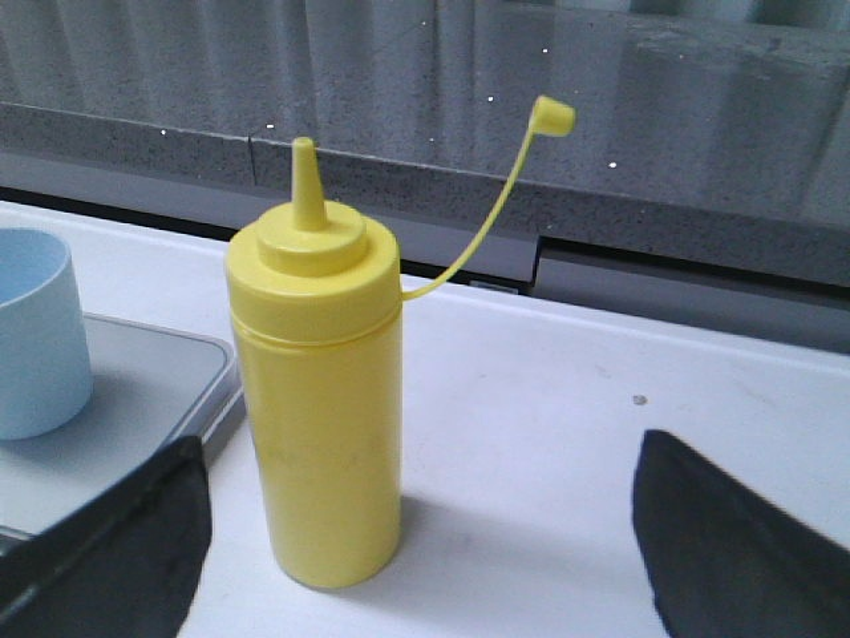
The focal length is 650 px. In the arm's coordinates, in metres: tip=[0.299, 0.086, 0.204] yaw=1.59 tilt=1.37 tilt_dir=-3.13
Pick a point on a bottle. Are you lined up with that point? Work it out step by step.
Bottle: at (314, 269)
Spot straight below the gripper: below the picture
Offset right in the picture ≈ -0.038 m
Offset up in the picture ≈ 0.107 m
Picture right, in the arm's axes = (cos(yaw), sin(yaw)) = (cos(1.59), sin(1.59)) = (-0.019, 1.000)
Picture up, in the arm's axes = (-sin(yaw), cos(yaw)) = (-1.000, -0.019)
Move = offset right * picture right + offset up * picture up = -0.038 * (-0.019, 1.000) + 0.107 * (-1.000, -0.019) = (-0.106, -0.040) m
Target = tip + move = (0.299, 0.086) + (-0.106, -0.040) = (0.193, 0.046) m
Length of the move = sqrt((-0.106)^2 + (-0.040)^2) = 0.113 m
Lined up (within 0.02 m)? 0.113 >= 0.02, so no
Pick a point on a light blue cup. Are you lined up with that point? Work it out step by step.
Light blue cup: at (45, 368)
Spot straight below the gripper: below the picture
Offset right in the picture ≈ -0.173 m
Offset up in the picture ≈ 0.157 m
Picture right, in the arm's axes = (cos(yaw), sin(yaw)) = (cos(1.59), sin(1.59)) = (-0.019, 1.000)
Picture up, in the arm's axes = (-sin(yaw), cos(yaw)) = (-1.000, -0.019)
Move = offset right * picture right + offset up * picture up = -0.173 * (-0.019, 1.000) + 0.157 * (-1.000, -0.019) = (-0.154, -0.176) m
Target = tip + move = (0.299, 0.086) + (-0.154, -0.176) = (0.145, -0.090) m
Length of the move = sqrt((-0.154)^2 + (-0.176)^2) = 0.234 m
Lined up (within 0.02 m)? 0.234 >= 0.02, so no
